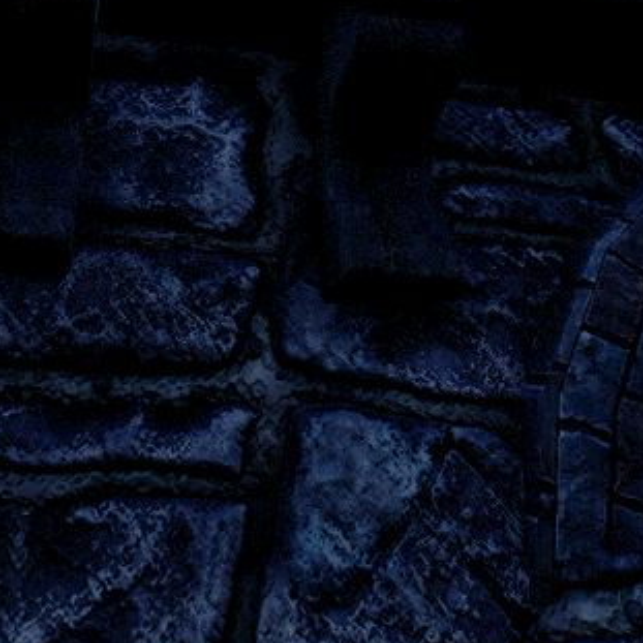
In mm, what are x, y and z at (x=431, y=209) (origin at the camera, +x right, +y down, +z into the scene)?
(286, -320, 1896)

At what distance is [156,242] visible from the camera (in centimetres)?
172

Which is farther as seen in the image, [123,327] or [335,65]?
[335,65]

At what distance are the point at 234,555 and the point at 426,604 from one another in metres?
0.47

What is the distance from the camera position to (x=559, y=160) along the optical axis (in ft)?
7.61

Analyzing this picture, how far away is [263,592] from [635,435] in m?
1.06

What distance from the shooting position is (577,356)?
6.50 feet

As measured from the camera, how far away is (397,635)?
1672 millimetres

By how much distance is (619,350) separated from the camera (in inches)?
80.2

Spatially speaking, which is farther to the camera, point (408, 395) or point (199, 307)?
point (408, 395)

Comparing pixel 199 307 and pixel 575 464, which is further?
pixel 575 464

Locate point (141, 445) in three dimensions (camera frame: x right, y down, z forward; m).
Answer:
(-0.43, 0.29, 1.57)

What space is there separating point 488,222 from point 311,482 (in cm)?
98

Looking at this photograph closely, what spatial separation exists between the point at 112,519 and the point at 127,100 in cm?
114

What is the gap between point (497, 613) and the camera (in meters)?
1.78

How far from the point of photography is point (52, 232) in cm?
143

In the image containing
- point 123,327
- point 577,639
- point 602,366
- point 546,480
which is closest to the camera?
point 123,327

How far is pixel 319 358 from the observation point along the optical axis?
70.8 inches

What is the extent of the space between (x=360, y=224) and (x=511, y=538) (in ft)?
2.82

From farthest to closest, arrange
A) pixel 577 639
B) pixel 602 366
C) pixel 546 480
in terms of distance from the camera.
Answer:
pixel 602 366 → pixel 546 480 → pixel 577 639

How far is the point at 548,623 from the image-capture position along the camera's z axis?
178cm

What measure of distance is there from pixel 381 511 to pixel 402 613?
22 cm

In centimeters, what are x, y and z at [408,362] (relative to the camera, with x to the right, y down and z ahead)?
(21, 10, 189)
